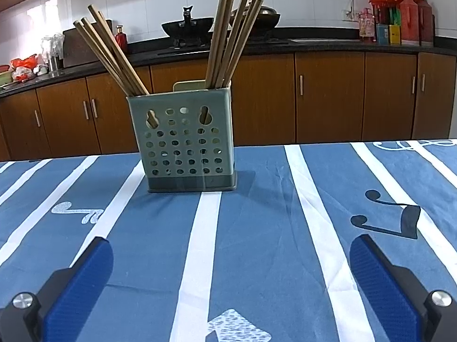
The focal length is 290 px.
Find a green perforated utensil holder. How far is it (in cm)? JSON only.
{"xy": [182, 128], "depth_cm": 35.6}
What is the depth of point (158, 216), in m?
0.35
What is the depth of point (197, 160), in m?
0.38
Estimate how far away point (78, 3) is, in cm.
168.0
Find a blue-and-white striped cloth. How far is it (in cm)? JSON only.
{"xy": [232, 337], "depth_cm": 18.9}
